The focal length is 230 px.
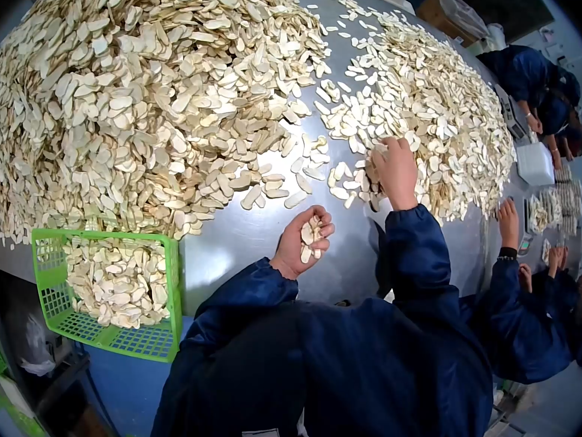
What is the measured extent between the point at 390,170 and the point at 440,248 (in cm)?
16.7

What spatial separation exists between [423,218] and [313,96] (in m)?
0.330

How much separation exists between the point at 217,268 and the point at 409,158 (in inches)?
15.88

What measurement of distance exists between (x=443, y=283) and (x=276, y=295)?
299 mm

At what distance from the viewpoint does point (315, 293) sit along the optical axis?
430mm

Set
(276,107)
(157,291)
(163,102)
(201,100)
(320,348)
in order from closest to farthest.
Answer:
(320,348) < (163,102) < (201,100) < (157,291) < (276,107)

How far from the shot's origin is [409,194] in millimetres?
362

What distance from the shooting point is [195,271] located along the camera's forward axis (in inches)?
15.54

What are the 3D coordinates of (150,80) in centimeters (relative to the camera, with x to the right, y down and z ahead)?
(-20.7, -20.9, 25.0)

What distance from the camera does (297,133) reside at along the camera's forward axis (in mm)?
435

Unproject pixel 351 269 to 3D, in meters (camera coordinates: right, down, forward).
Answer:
(0.123, 0.102, 0.449)

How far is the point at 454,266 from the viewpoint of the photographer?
51.4cm

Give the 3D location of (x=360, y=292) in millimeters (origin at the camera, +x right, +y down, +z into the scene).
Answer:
(147, 153, 451)

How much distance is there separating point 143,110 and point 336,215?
1.255 ft

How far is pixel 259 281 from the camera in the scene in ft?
1.166

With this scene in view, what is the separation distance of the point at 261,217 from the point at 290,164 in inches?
4.49

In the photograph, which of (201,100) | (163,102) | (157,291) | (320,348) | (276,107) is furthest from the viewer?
(276,107)

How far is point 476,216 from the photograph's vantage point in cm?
54.6

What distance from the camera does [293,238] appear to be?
0.378 meters

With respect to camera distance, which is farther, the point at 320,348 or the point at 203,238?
the point at 203,238

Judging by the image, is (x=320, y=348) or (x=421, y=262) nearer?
(x=320, y=348)

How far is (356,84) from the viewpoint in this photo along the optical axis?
0.474 meters

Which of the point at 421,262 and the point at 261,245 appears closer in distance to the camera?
the point at 421,262
